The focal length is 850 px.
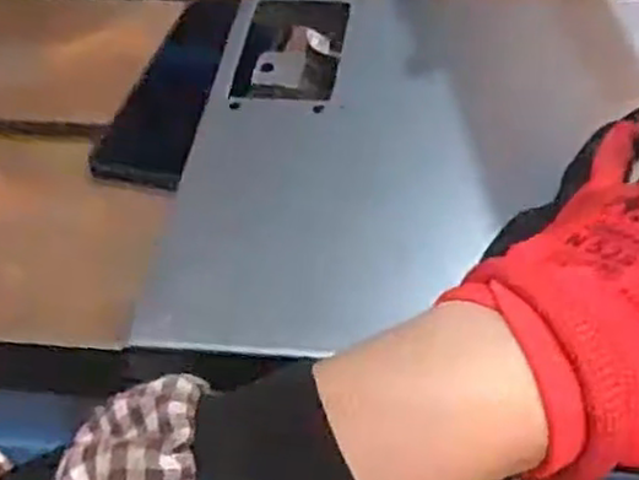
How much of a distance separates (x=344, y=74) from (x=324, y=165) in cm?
5.2

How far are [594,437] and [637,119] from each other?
0.137 meters

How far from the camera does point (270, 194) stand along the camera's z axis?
1.079ft

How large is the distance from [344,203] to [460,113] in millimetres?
65

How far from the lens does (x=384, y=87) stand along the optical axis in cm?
36.0

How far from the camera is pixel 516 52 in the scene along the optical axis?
0.368 metres

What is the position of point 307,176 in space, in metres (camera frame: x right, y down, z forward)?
(-0.004, -0.025, 0.335)

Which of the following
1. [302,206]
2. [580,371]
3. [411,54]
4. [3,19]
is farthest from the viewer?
[3,19]

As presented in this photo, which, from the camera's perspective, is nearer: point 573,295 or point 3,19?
point 573,295

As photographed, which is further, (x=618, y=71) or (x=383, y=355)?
(x=618, y=71)

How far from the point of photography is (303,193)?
33.0cm

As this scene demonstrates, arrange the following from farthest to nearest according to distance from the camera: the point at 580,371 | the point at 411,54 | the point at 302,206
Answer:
the point at 411,54 > the point at 302,206 > the point at 580,371

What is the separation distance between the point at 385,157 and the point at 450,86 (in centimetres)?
4.8

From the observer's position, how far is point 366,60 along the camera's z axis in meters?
0.371

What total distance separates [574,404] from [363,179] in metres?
0.143

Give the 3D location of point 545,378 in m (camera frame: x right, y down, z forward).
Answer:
(0.059, 0.036, 0.218)

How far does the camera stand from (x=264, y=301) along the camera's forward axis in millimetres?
305

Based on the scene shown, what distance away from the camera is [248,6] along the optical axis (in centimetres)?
39.8

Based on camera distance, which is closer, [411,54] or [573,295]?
[573,295]

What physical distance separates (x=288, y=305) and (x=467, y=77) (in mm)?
132

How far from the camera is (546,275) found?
0.783 feet

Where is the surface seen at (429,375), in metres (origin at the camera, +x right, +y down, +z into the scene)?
(0.030, 0.036, 0.228)

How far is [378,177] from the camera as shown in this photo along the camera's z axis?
0.333 m
